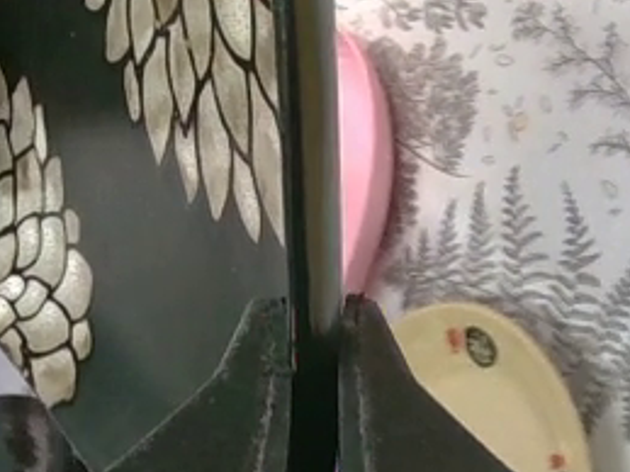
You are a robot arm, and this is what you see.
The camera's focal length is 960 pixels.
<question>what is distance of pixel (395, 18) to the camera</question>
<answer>Approximately 47.4 cm.</answer>
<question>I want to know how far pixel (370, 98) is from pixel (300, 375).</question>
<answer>Approximately 33.4 cm.</answer>
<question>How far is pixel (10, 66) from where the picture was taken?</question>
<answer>Approximately 23.1 cm.</answer>
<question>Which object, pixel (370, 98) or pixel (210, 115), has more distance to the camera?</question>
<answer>Pixel (370, 98).</answer>
